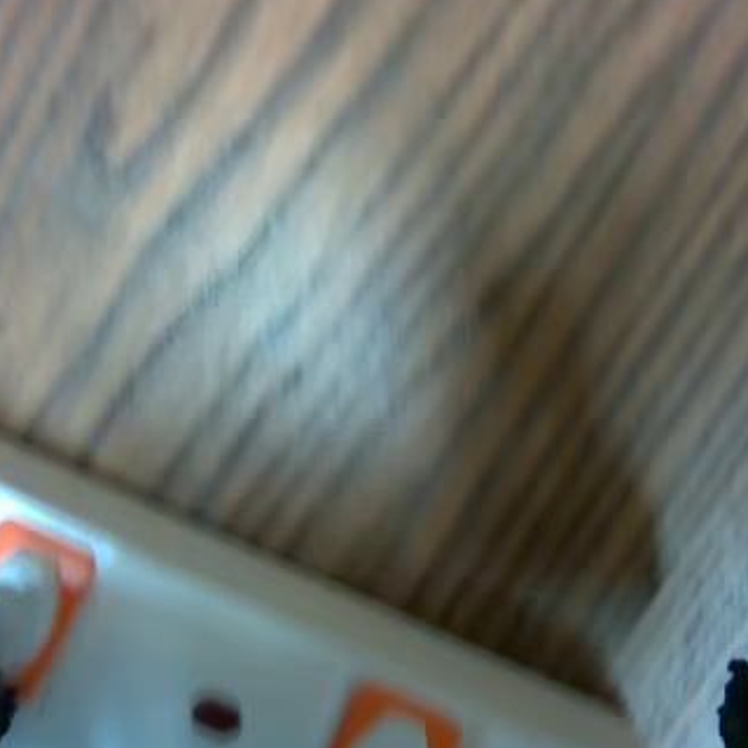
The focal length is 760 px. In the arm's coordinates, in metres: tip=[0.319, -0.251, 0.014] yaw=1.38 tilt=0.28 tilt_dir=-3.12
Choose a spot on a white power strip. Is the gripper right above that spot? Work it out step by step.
White power strip: at (239, 690)
Going straight down, the gripper lands at: (384, 630)
Offset right in the image ≈ -0.019 m
Offset up in the image ≈ -0.006 m
Image right, in the arm's axes = (cos(yaw), sin(yaw)) = (cos(1.38), sin(1.38)) = (0.190, 0.982)
Image up, in the arm's axes = (-sin(yaw), cos(yaw)) = (-0.982, 0.190)
Move = offset right × image right + offset up × image up = -0.019 × (0.190, 0.982) + (-0.006) × (-0.982, 0.190) = (0.002, -0.020) m
Goal = tip + move = (0.319, -0.251) + (0.002, -0.020) = (0.321, -0.271) m
Length of the move = √(0.002² + (-0.020)²) = 0.02010 m
Lined up (within 0.02 m)? 0.02010 ≥ 0.02, so no
